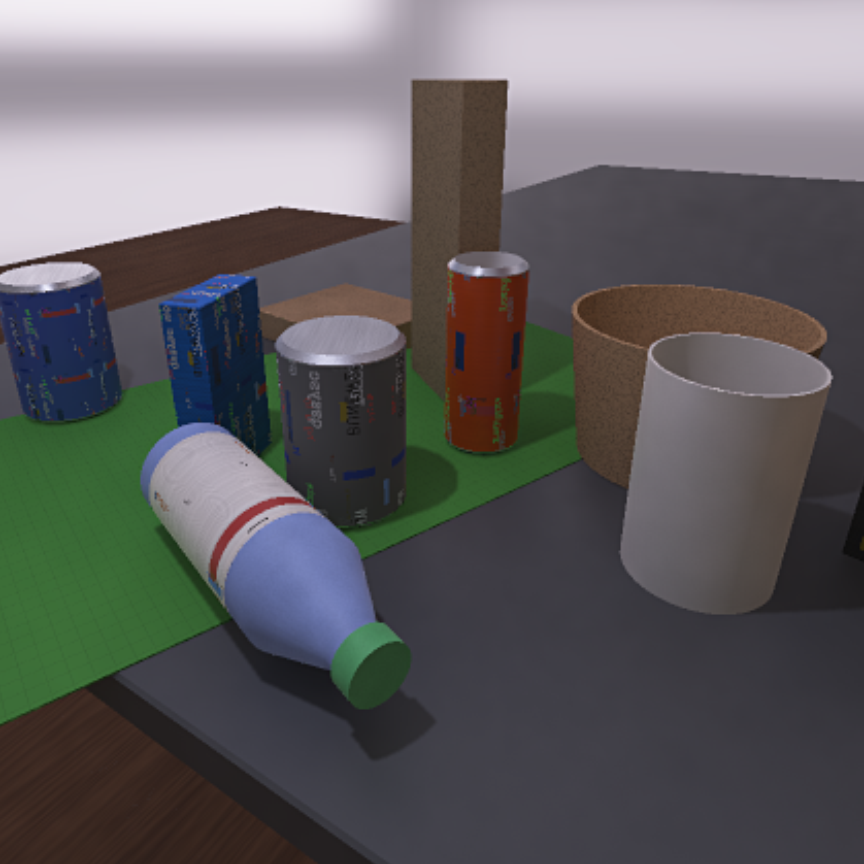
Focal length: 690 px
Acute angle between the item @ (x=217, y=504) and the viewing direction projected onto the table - 40 degrees
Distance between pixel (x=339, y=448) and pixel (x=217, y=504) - 7.6 cm
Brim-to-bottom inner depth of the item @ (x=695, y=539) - 11.7 cm
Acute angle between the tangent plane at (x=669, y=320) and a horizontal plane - 83 degrees
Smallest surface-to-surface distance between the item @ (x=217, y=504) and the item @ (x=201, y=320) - 1.3 cm
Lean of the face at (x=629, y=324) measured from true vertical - 7 degrees
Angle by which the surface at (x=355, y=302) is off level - 0 degrees
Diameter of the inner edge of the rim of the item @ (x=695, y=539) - 7.7 cm
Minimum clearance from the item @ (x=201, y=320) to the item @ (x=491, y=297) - 12.5 cm
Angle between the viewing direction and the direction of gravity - 62 degrees
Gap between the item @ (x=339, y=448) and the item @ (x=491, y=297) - 5.5 cm
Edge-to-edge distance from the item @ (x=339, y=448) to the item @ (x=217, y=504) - 1.4 cm
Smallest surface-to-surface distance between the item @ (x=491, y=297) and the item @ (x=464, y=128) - 2.1 cm
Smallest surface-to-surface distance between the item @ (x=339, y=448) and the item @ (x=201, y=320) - 4.1 cm
